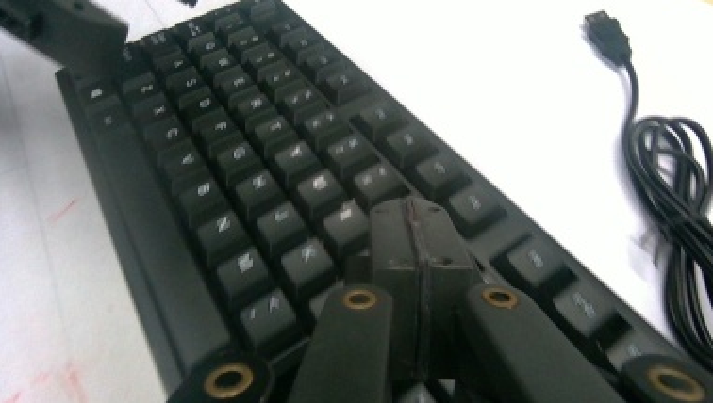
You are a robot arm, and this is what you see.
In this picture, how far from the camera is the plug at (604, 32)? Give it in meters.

0.230 m

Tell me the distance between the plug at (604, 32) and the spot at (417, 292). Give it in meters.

0.230 m

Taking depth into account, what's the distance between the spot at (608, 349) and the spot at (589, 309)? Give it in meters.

0.012 m

